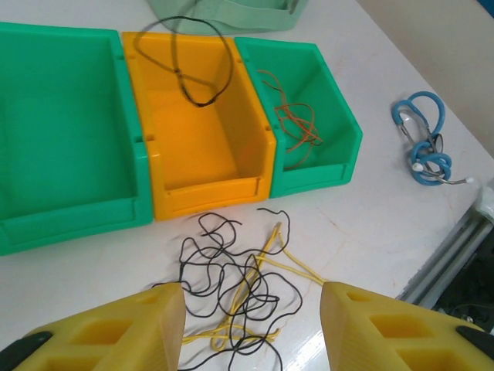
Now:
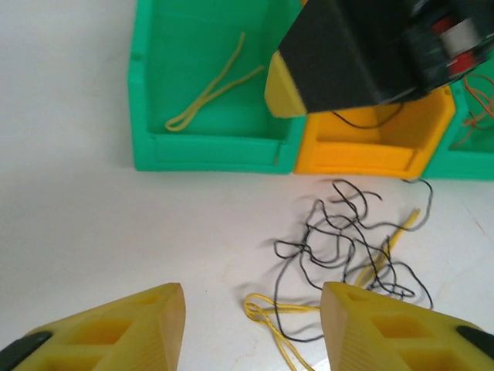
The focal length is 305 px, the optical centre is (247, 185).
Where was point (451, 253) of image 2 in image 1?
[314, 252]
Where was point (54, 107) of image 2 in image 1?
out of view
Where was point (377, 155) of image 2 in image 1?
[225, 189]
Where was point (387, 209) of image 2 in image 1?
[253, 229]
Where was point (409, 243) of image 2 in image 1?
[277, 253]
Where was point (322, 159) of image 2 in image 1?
[176, 204]
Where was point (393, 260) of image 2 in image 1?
[264, 272]
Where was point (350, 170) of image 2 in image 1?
[206, 207]
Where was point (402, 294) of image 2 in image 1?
[276, 300]
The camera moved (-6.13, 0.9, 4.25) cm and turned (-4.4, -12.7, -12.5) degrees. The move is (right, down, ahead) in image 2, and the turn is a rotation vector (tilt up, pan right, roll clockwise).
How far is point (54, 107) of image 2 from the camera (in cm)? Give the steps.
Same point in image 1: out of view, so can't triangulate
Estimated depth ≈ 24.3 cm
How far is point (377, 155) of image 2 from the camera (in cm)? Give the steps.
Same point in image 1: (225, 189)
Lens distortion: small
Without the rotation = (225, 189) rotated by (4.4, 12.7, 12.5) degrees = (295, 168)
Shift in x = 295 − 377 = -82 px
Pixels from centre = 295 − 247 = 48 px
Depth = (focal length × move right − pixels from centre × move ahead) / shift = (305 × (-6.13) − 48 × 4.25) / (-82) = (-1869.65 − 204) / (-82) = -2073.65 / (-82) = 25.3 cm
